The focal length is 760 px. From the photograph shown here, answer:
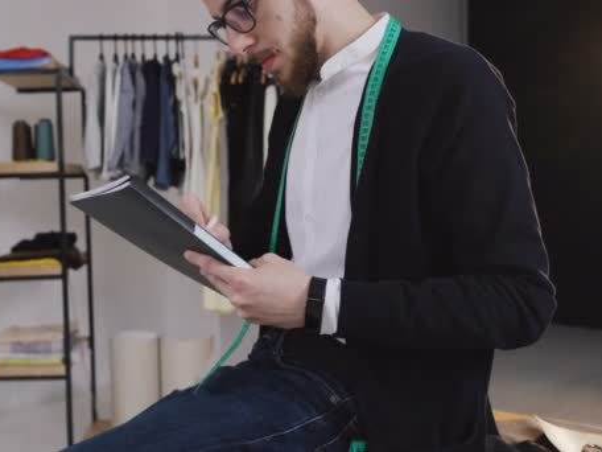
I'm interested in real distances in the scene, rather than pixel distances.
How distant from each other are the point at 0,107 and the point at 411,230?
3.02m

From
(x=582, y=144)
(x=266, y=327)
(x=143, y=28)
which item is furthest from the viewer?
(x=582, y=144)

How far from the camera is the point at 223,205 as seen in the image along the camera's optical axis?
11.1ft

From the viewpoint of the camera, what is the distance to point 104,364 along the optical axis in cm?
396

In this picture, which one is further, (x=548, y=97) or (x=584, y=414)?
(x=548, y=97)

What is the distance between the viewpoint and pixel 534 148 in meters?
5.17

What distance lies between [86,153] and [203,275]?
251 centimetres

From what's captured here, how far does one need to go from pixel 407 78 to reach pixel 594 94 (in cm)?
429

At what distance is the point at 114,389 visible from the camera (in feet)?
10.5

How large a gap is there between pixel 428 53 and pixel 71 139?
3.10 m

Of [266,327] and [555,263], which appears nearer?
[266,327]

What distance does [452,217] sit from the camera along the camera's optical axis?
2.98 ft

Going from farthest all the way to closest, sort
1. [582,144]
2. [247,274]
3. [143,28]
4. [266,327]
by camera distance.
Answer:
[582,144] → [143,28] → [266,327] → [247,274]

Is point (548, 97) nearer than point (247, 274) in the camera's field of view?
No

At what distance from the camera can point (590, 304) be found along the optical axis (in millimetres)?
5125

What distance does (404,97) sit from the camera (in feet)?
3.17

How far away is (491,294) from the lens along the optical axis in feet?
2.80

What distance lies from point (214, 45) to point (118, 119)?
717 mm

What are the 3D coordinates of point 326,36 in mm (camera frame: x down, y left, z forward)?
(-279, -38, 1128)

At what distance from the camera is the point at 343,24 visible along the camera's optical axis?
1.13m

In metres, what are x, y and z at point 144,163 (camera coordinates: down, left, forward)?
(-0.27, 0.69, 3.32)

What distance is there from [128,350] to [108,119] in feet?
3.29

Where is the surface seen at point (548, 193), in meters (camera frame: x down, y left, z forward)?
(-0.21, -1.64, 5.16)
